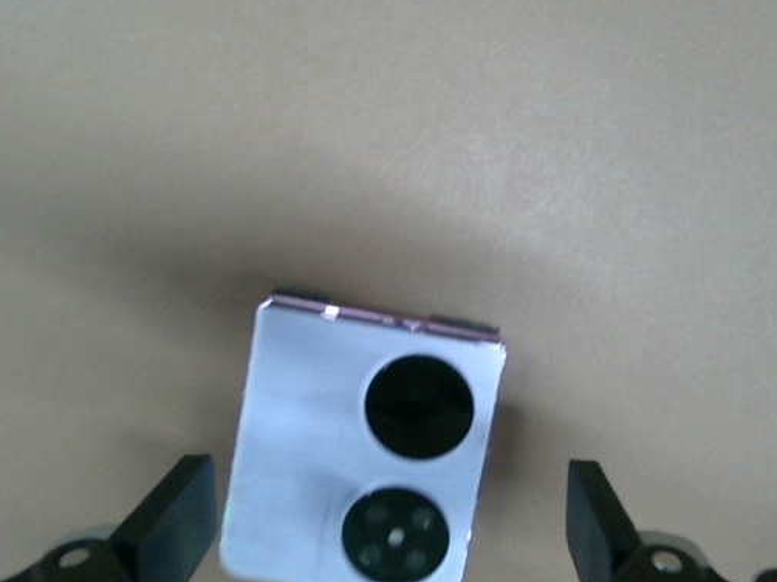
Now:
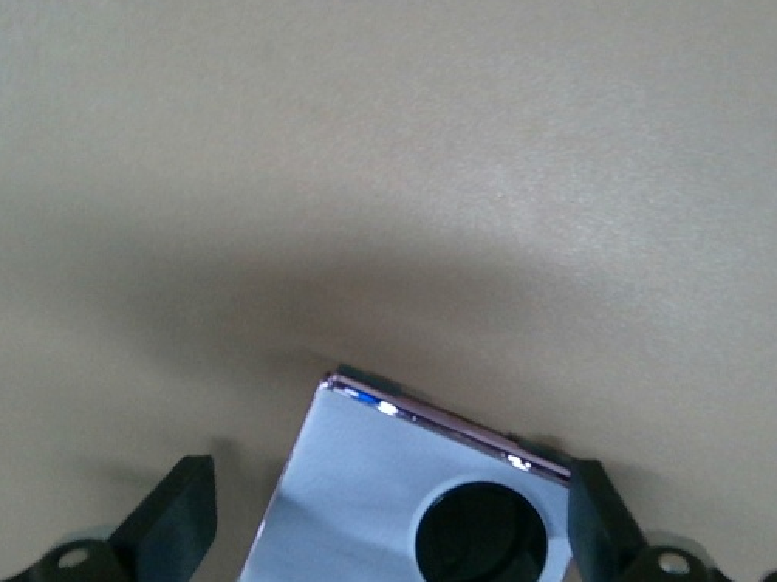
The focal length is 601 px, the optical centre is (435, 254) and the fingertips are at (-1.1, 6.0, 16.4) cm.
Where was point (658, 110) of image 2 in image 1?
[618, 104]
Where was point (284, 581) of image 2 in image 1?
[265, 471]
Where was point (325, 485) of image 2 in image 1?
[283, 385]
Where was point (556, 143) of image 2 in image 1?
[530, 120]
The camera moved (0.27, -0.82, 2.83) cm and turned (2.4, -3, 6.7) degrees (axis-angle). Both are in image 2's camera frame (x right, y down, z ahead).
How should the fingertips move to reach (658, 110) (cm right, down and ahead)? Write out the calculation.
Match in image 1: (618, 104)
Lens distortion: small
Corrected for the turn = (618, 104) rotated by (-2.4, 3, -6.7) degrees = (633, 106)
Parallax in x = 633 - 658 = -25 px
Pixels from centre = 633 - 435 = 198 px
Depth = (focal length * move right - pixels from centre * move ahead) / parallax = (601 * 0.27 - 198 * 2.83) / (-25) = (162.27 - 560.34) / (-25) = -398.07 / (-25) = 15.9 cm
Right of the camera = (x - centre x) * depth / focal length = (658 - 435) * 15.9 / 601 = 5.9 cm
Down from the camera = (y - centre y) * depth / focal length = (110 - 254) * 15.9 / 601 = -3.8 cm
Offset = (right, down, depth) - fingertips = (5.9, -3.8, 15.9) - (-1.1, 6.0, 16.4) = (7.0, -9.8, -0.5) cm
Between the fingers? no
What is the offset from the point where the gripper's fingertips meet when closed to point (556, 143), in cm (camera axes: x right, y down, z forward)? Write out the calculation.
Match in image 1: (530, 120)
Lens distortion: small
Corrected for the turn = (530, 120) rotated by (-2.4, 3, -6.7) degrees = (547, 133)
Parallax in y = 133 - 143 = -10 px
Pixels from centre = 133 - 254 = -121 px
Depth = (focal length * move down - pixels from centre * move ahead) / parallax = (601 * (-0.82) - (-121) * 2.83) / (-10) = (-492.82 - (-342.43)) / (-10) = -150.39 / (-10) = 15.0 cm
Right of the camera = (x - centre x) * depth / focal length = (556 - 435) * 15.0 / 601 = 3.0 cm
Down from the camera = (y - centre y) * depth / focal length = (143 - 254) * 15.0 / 601 = -2.8 cm
Offset = (right, down, depth) - fingertips = (3.0, -2.8, 15.0) - (-1.1, 6.0, 16.4) = (4.1, -8.8, -1.4) cm
Between the fingers? no
